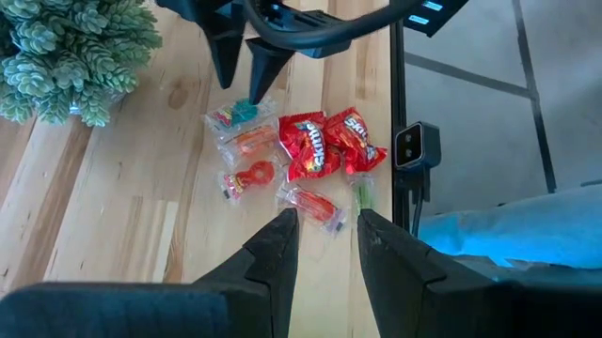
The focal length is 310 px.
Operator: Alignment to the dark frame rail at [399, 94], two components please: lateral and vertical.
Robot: Go 11.7 centimetres to the right and 1.4 centimetres up.
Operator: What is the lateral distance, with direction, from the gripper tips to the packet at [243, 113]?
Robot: For the packet at [243, 113]: 7.6 centimetres to the left.
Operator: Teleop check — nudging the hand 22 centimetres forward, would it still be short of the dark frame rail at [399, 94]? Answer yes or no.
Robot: yes
